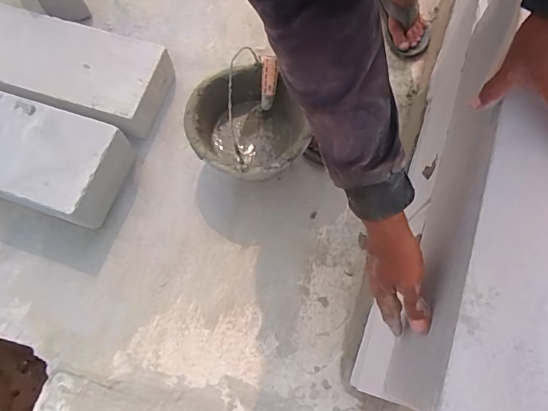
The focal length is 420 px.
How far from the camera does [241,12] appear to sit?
1.11m

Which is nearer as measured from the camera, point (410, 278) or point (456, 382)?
point (456, 382)

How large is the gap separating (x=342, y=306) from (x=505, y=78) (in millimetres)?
558

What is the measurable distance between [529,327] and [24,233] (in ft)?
3.09

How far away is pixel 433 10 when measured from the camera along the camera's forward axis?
1109 mm

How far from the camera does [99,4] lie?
3.678ft

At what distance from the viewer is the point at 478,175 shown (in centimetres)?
44.1

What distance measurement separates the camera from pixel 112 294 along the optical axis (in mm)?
875

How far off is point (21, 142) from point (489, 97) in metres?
0.82

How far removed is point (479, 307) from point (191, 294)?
61.2cm

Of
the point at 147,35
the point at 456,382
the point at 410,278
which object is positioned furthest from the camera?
the point at 147,35

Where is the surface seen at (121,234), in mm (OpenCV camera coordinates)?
(-331, 63, 916)

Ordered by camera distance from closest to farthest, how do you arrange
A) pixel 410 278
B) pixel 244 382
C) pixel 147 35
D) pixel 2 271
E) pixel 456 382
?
1. pixel 456 382
2. pixel 410 278
3. pixel 244 382
4. pixel 2 271
5. pixel 147 35

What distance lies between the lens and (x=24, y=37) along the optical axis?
38.62 inches

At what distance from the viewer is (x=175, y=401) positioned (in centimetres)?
81.2

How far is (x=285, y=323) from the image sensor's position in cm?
84.5

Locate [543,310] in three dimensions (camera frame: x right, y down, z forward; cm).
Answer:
(24.0, 9.3, 37.6)

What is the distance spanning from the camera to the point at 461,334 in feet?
1.22

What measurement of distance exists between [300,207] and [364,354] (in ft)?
1.10

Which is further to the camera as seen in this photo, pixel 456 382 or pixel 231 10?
pixel 231 10

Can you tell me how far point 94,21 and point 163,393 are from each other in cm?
92.9

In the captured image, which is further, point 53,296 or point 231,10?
point 231,10

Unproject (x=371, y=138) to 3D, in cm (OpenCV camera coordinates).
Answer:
(8.7, -6.0, 37.8)
